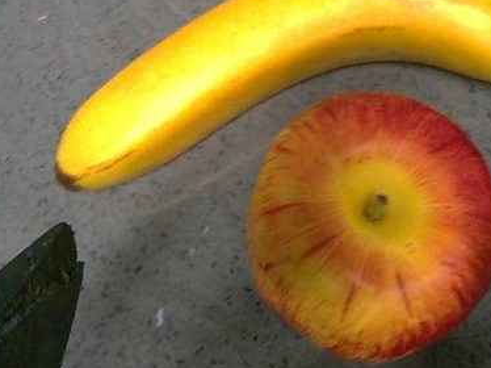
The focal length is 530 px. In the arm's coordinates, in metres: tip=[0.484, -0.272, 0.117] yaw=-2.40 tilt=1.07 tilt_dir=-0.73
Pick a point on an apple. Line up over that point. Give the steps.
Apple: pixel (374, 222)
Where the gripper would land: (290, 263)
Offset right in the image ≈ 0.020 m
Offset up in the image ≈ 0.009 m
Image right, in the arm's axes = (cos(yaw), sin(yaw)) = (cos(-2.40), sin(-2.40)) = (-0.737, -0.675)
Image up, in the arm's axes = (-sin(yaw), cos(yaw)) = (0.675, -0.737)
Move = offset right × image right + offset up × image up = 0.020 × (-0.737, -0.675) + 0.009 × (0.675, -0.737) = (-0.009, -0.020) m
Target = tip + move = (0.484, -0.272) + (-0.009, -0.020) = (0.475, -0.292) m
Distance to move = √((-0.009)² + (-0.020)²) = 0.022 m
Lined up already (within 0.02 m)? 0.022 ≥ 0.02, so no
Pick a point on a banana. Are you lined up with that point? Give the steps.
Banana: pixel (317, 51)
Where the gripper would land: (290, 263)
Offset right in the image ≈ 0.011 m
Offset up in the image ≈ 0.085 m
Image right, in the arm's axes = (cos(yaw), sin(yaw)) = (cos(-2.40), sin(-2.40)) = (-0.737, -0.675)
Image up, in the arm's axes = (-sin(yaw), cos(yaw)) = (0.675, -0.737)
Move = offset right × image right + offset up × image up = 0.011 × (-0.737, -0.675) + 0.085 × (0.675, -0.737) = (0.049, -0.070) m
Target = tip + move = (0.484, -0.272) + (0.049, -0.070) = (0.533, -0.342) m
Distance to move = √(0.049² + (-0.070)²) = 0.085 m
Lined up (within 0.02 m)? 0.085 ≥ 0.02, so no
